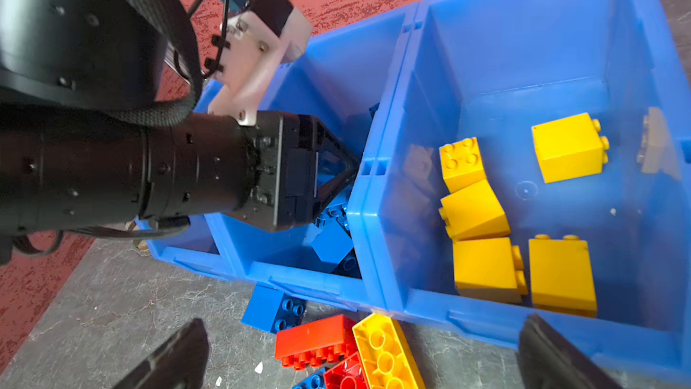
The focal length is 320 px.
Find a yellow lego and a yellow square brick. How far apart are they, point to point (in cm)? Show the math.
Yellow lego: at (570, 149), depth: about 23.2 cm
Yellow square brick: at (473, 214), depth: about 23.8 cm
Offset in the image plane: about 8.3 cm
Depth offset = 23.8 - 23.2 = 0.6 cm
Total distance = sqrt(offset in the image plane^2 + depth offset^2) = sqrt(8.3^2 + 0.6^2) = 8.3 cm
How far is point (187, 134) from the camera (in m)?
0.17
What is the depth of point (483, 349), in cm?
22.0
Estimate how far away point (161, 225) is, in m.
0.17
